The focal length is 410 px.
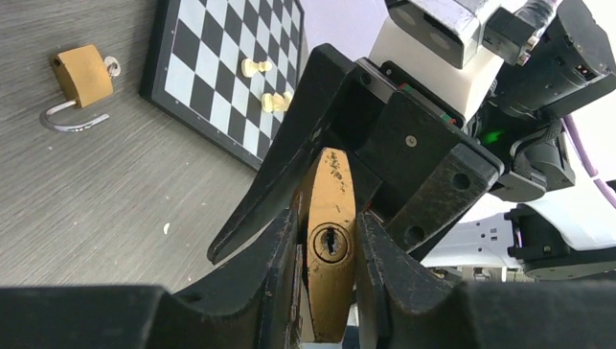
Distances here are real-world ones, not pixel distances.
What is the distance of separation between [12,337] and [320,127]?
17.8 centimetres

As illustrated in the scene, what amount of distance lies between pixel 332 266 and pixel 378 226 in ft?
0.068

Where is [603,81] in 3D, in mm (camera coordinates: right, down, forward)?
(163, -52, 216)

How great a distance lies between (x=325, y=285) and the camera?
0.129m

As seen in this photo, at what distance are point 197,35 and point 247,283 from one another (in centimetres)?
36.3

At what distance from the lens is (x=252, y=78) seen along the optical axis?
508mm

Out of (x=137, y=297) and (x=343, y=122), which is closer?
(x=137, y=297)

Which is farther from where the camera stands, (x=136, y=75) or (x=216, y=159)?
(x=216, y=159)

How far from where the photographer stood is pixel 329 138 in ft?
0.709

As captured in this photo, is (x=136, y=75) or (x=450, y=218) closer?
(x=450, y=218)

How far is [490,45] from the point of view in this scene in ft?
0.504

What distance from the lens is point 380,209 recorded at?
8.64 inches

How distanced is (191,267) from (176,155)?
0.366 ft

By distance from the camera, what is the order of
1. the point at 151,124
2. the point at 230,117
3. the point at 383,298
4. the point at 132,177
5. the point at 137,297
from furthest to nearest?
the point at 230,117, the point at 151,124, the point at 132,177, the point at 383,298, the point at 137,297

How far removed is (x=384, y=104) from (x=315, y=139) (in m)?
0.039

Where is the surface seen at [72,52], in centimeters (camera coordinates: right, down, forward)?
(-15.5, -8.1, 27.8)

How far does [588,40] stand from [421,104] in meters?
0.101

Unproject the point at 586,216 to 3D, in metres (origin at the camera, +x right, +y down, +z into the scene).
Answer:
(0.263, 0.039, 0.373)

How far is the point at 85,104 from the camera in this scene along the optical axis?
0.288 metres

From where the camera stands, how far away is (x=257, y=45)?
0.522 meters

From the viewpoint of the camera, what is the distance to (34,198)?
263 mm

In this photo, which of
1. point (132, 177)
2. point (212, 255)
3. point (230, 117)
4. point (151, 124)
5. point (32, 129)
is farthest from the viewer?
point (230, 117)

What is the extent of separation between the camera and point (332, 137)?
8.55 inches
